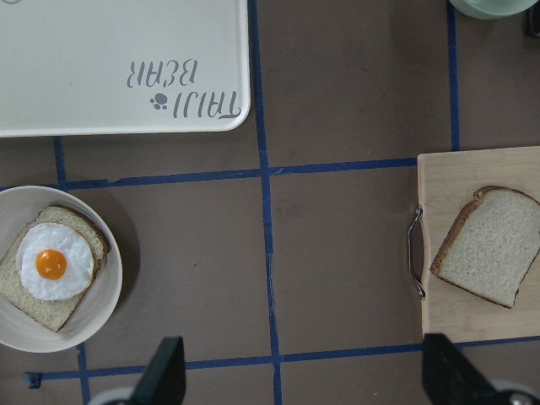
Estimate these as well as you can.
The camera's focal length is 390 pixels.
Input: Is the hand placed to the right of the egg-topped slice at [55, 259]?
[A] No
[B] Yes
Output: [B]
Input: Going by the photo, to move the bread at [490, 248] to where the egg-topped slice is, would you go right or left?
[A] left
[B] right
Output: [A]
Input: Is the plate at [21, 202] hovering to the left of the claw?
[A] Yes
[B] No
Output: [A]
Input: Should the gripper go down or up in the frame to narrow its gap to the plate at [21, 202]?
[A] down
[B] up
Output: [B]
